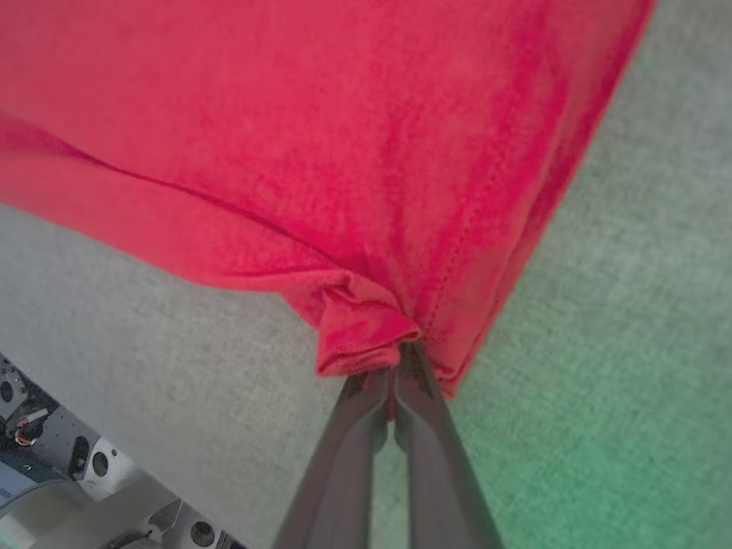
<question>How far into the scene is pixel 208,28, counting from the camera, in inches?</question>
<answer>About 3.6in.</answer>
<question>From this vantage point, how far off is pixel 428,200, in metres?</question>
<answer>About 0.082m.</answer>
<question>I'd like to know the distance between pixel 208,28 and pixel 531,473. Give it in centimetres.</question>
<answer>About 13.2cm.</answer>
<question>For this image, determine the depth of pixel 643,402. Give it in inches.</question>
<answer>About 2.9in.</answer>
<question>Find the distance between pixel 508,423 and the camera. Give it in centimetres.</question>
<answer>About 8.4cm.</answer>
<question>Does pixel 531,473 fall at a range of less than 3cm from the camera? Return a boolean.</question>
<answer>False</answer>
